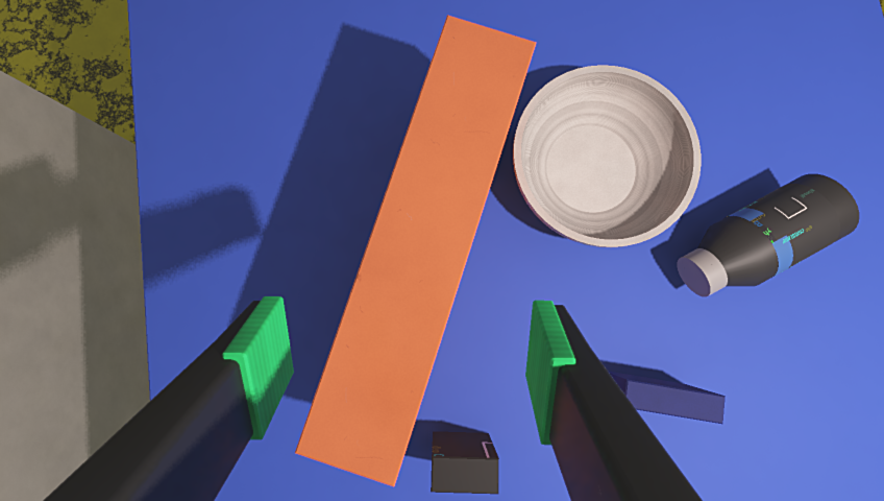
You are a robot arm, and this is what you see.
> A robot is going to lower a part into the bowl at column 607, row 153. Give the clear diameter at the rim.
approx. 11.5 cm
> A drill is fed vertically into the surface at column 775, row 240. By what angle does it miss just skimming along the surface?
approx. 90 deg
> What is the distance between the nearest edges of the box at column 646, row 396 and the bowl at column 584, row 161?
approx. 8.2 cm
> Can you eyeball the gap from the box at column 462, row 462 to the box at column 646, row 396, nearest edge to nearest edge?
approx. 8.1 cm
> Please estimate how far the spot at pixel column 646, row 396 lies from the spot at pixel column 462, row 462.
approx. 11.7 cm
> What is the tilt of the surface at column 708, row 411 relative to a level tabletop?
approx. 0 deg
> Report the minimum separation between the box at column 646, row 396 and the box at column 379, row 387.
approx. 11.5 cm
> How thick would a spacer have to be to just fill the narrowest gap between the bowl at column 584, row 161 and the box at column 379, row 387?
approx. 0.7 cm
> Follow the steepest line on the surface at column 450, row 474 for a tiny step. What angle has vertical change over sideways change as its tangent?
approx. 0 deg
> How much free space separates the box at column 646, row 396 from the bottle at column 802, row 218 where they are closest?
approx. 6.0 cm
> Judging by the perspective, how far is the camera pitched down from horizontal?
approx. 83 deg
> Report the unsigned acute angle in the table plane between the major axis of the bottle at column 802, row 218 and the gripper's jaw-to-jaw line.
approx. 29 deg
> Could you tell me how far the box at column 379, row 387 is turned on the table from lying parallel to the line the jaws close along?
approx. 73 deg
